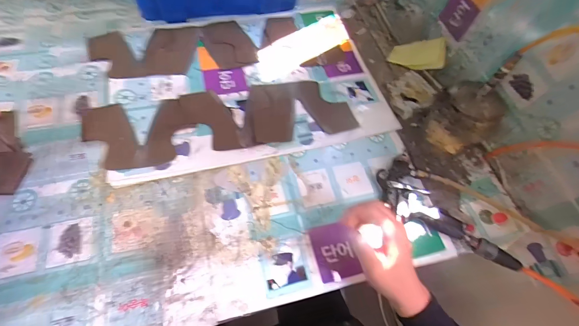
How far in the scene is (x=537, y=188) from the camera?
1.552 ft

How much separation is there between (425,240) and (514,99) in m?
0.278

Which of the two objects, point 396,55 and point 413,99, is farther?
point 396,55

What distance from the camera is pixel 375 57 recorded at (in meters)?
0.687

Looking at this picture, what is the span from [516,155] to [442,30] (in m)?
0.301

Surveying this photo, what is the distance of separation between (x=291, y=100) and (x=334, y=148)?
13.0 centimetres

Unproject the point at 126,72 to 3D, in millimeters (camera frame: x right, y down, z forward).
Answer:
(-325, -181, 596)

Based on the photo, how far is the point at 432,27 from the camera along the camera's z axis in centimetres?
65.1

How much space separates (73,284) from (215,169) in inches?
9.96

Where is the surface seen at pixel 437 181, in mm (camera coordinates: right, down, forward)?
(262, 32, 531)

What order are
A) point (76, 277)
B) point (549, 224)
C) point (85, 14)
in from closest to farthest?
point (76, 277) < point (549, 224) < point (85, 14)

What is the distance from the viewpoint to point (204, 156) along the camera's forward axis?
52.2cm

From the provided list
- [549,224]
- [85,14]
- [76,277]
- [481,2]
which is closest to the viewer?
[76,277]

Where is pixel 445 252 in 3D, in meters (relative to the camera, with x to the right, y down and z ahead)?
(0.247, 0.141, 0.475)

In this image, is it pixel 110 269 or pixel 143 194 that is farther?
pixel 143 194

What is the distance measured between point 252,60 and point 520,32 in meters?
0.477

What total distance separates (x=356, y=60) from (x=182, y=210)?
1.527 feet

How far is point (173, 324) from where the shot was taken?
15.72 inches

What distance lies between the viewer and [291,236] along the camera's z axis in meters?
0.471

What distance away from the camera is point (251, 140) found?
54.5cm

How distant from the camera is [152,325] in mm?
398

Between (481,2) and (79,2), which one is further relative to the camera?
(79,2)

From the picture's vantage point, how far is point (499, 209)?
0.493 m
